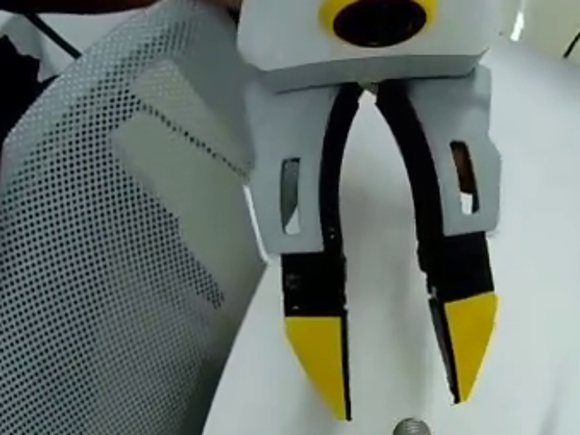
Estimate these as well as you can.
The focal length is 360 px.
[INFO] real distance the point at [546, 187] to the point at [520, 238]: 6.1 cm
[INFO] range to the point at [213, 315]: 32.2 cm
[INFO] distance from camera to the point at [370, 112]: 31.7 cm
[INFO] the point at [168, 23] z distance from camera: 20.5 cm
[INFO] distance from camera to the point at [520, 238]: 22.3 cm
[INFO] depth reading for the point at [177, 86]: 23.8 cm
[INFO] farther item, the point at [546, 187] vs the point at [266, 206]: the point at [546, 187]
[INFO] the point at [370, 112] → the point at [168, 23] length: 19.3 cm
